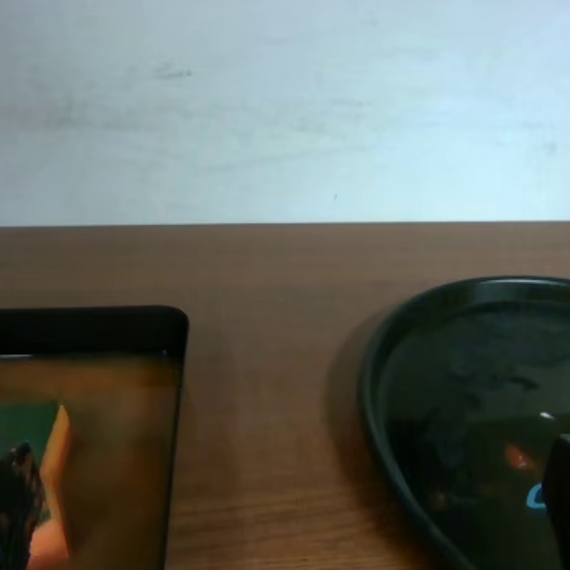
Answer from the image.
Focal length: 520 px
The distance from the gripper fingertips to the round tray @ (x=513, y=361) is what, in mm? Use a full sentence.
Right now, the round tray @ (x=513, y=361) is 356 millimetres from the gripper tips.

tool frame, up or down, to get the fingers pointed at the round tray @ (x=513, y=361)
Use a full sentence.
For pointing at the round tray @ (x=513, y=361), the required vertical shift in the gripper frame is down.

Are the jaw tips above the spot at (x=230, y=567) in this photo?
Yes.

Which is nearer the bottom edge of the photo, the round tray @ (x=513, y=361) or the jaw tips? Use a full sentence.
The jaw tips are closer to the bottom edge than the round tray @ (x=513, y=361).

